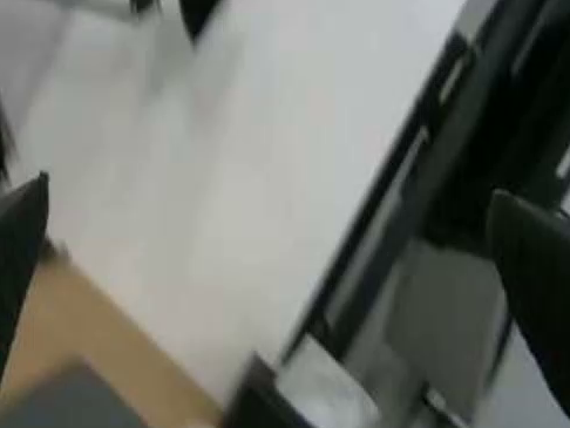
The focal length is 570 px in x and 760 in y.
Question: Is pixel (538,176) less than 0.5 metres from the camera? Answer yes or no.
Answer: no

Question: Is pixel (365,77) less than 0.5 metres from the camera? Answer yes or no.
Answer: no

Question: Is pixel (74,321) less than 1 metre from the camera? Answer yes or no.
Answer: yes

Question: Is pixel (395,427) less than 7 metres from the camera? Answer yes or no.
Answer: yes

Question: Is pixel (439,344) less than 4 metres from the camera? Answer yes or no.
Answer: yes

Question: Is pixel (271,218) less than 0.6 metres from the camera? Answer yes or no.
Answer: no

Question: Estimate the distance that separates pixel (271,218) and pixel (148,140). Answer in a sentence.
Answer: As the crow flies, pixel (271,218) to pixel (148,140) is 0.224 metres.

